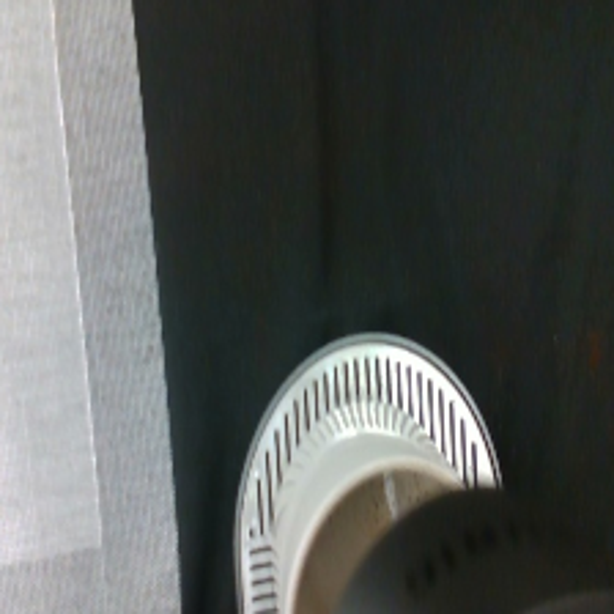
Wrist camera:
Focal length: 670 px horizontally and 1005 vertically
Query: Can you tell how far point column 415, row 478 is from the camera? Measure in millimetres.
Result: 280 millimetres.
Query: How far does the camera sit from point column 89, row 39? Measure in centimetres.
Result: 37.0 centimetres.
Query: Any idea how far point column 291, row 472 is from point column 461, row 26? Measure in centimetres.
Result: 19.3 centimetres.
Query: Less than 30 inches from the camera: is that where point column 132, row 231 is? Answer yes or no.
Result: Yes.
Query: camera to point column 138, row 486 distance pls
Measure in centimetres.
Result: 38.1 centimetres.
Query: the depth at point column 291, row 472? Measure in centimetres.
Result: 35.4 centimetres.
